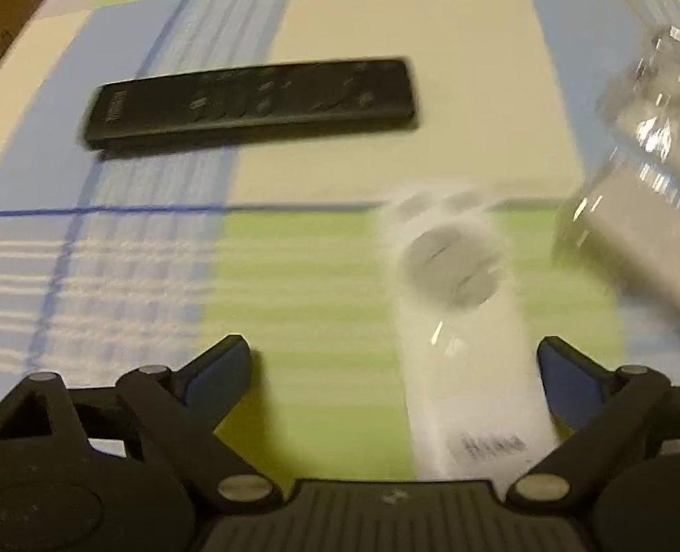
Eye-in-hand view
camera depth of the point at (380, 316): 170 mm
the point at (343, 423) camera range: 154 mm
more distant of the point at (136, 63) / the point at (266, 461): The point at (136, 63)
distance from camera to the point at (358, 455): 149 mm
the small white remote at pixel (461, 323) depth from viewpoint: 166 mm
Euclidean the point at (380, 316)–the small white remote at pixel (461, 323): 27 mm
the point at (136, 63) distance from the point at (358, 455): 233 mm
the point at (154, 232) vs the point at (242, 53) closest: The point at (154, 232)
